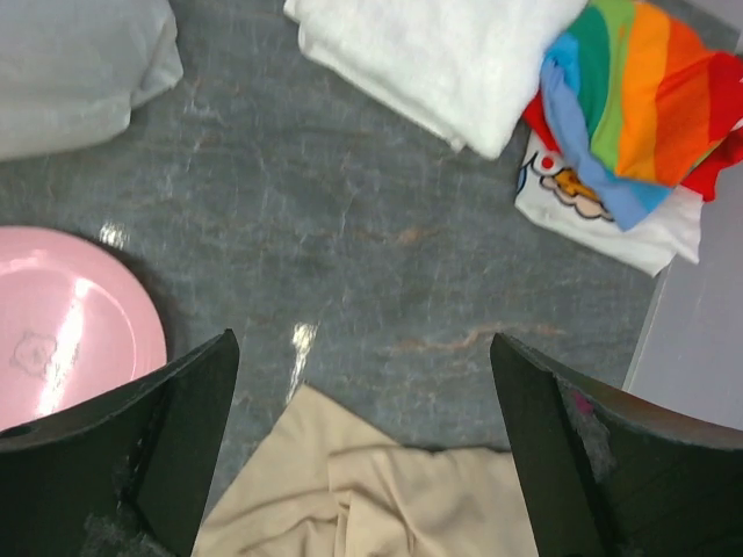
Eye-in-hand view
[request] To land on the rainbow-coloured cloth located at (658, 95), should the pink plate located at (81, 330) move up or down on screen?
[reply] Up.
[request] quick one: in the image, would the pink plate located at (81, 330) go down or up to get to the plastic bag located at (81, 60)?
[reply] Up.
[request] Going sideways, which direction moves the gripper away from the plastic bag located at (81, 60): right or left?
[reply] Right.
[request] With the pink plate located at (81, 330) as reference, answer right or left: where is the rainbow-coloured cloth located at (658, 95) in the image?
[reply] Right.
